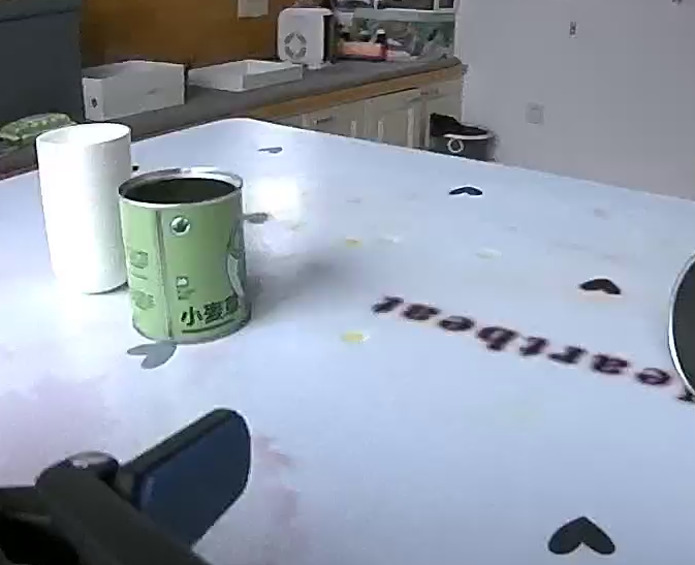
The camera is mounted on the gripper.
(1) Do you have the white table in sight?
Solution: Yep
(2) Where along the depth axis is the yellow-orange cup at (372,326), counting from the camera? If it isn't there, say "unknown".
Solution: unknown
